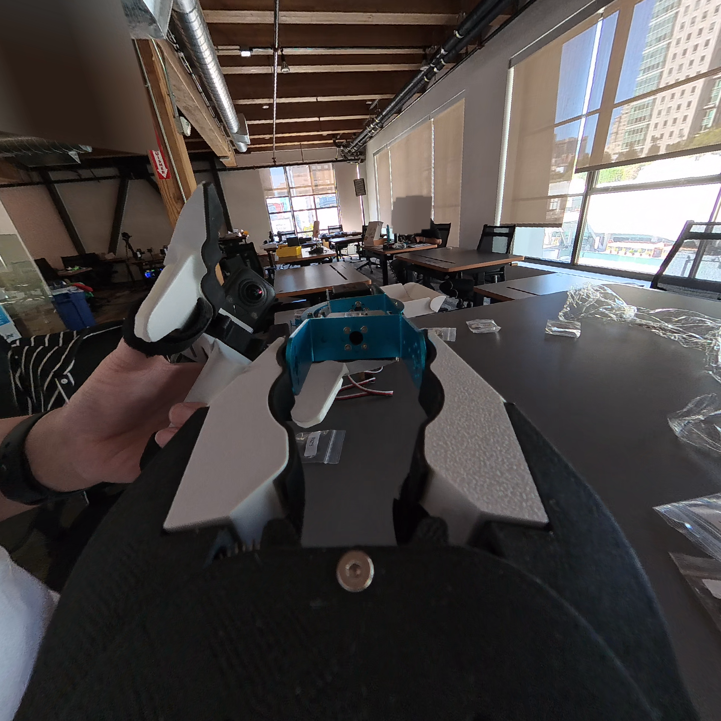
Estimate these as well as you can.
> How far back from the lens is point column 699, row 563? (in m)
0.15 meters
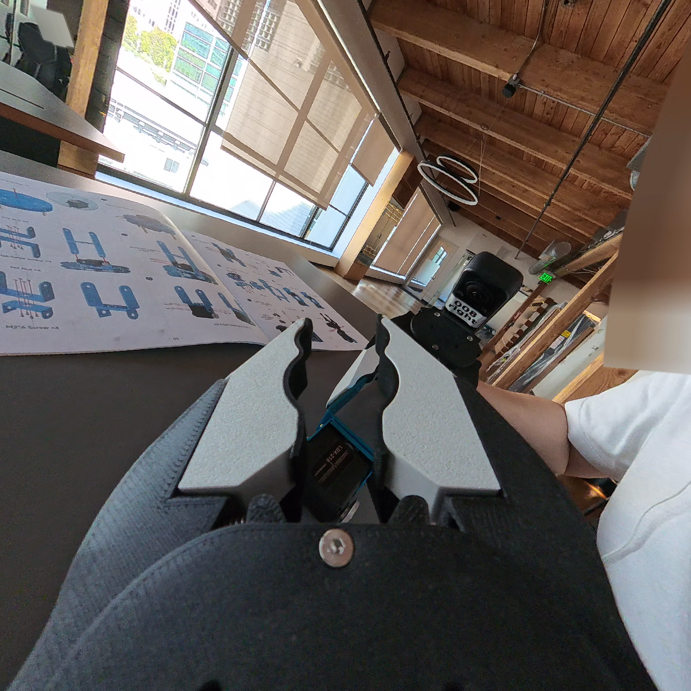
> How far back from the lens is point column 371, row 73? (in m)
3.98 meters
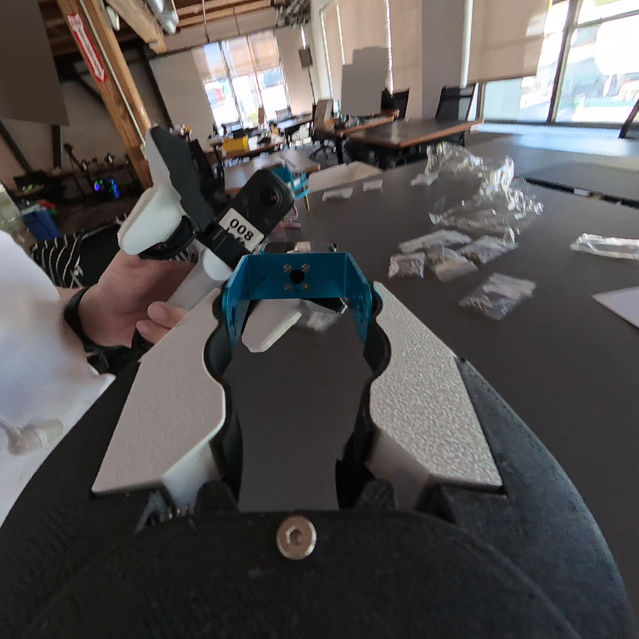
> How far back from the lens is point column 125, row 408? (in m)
0.07 meters
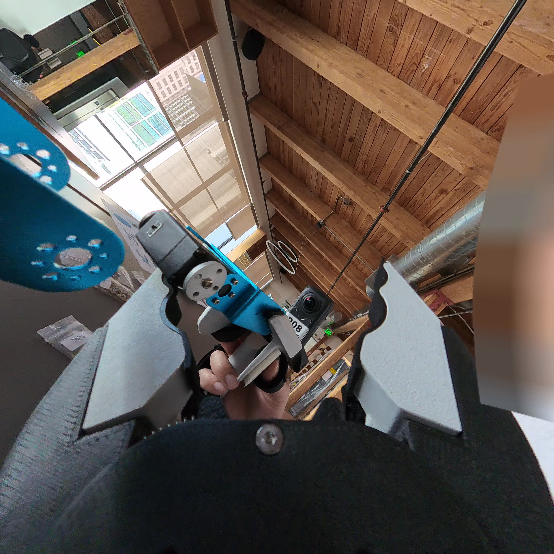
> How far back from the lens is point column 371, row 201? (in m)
3.15 meters
